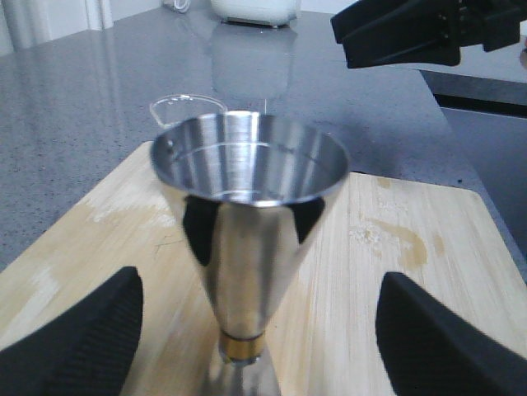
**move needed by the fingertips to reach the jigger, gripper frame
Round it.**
0 cm left, 3 cm up and 1 cm forward

